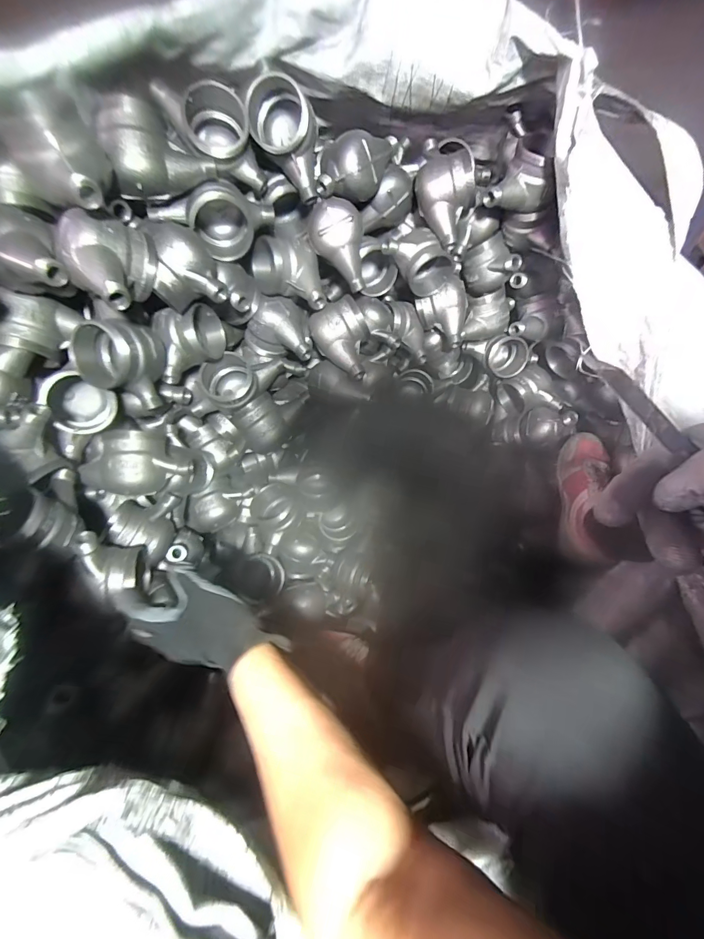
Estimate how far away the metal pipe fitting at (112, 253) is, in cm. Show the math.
Endpoints: (55, 234), (155, 284)
Real size ≈ 12.9 cm
Apparent size = √((155 − 55)² + (284 − 234)²) = 112 px
Focal length ≈ 390 px
Distance = focal length × real size ÷ apparent size = 390 × 12.9 ÷ 112 = 44.9 cm
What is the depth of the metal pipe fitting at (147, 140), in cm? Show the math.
Endpoints: (103, 97), (198, 186)
Real size ≈ 15.6 cm
Apparent size = √((198 − 103)² + (186 − 97)²) = 130 px
Distance = focal length × real size ÷ apparent size = 390 × 15.6 ÷ 130 = 46.8 cm
